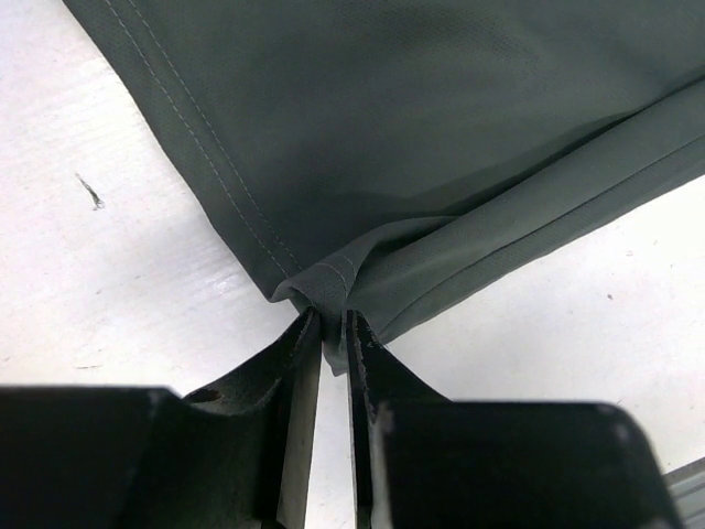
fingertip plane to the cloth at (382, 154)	6.2 centimetres
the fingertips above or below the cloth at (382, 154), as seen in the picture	Below
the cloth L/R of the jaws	Right
